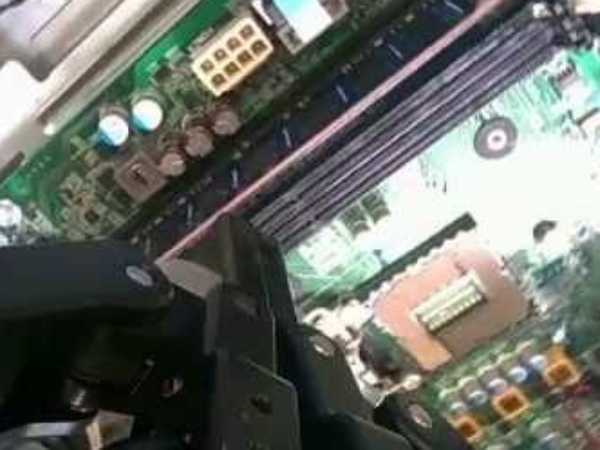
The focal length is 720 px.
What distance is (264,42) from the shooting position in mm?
175

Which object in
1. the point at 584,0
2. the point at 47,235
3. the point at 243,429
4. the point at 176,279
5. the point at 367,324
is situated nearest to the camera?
the point at 243,429

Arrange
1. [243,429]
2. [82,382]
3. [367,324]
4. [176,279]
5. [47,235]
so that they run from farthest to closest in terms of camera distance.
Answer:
[367,324] → [47,235] → [176,279] → [82,382] → [243,429]

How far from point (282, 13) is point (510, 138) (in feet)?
0.257

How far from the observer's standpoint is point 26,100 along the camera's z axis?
0.191 metres

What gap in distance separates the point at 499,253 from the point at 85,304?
0.157 m

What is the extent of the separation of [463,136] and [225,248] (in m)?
0.092

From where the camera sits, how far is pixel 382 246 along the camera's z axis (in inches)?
8.60

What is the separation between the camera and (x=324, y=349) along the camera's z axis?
12.2 cm

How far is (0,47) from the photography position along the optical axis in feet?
0.628

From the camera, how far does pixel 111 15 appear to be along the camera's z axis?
188 mm

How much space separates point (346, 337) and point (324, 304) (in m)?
0.012

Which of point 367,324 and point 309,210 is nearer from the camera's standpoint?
point 309,210

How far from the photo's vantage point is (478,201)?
0.215 metres

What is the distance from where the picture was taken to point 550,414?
0.845 ft

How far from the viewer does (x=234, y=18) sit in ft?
0.590

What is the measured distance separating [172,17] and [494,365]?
0.151 metres

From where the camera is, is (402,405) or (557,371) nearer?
(402,405)

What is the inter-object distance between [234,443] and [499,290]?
0.165 metres

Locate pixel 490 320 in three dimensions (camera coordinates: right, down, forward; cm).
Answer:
(6.0, 3.1, 23.3)

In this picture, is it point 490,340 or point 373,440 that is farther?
point 490,340

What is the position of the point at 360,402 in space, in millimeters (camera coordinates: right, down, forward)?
(9, 28, 112)

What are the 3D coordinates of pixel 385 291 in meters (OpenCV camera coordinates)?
(0.026, 0.021, 0.224)
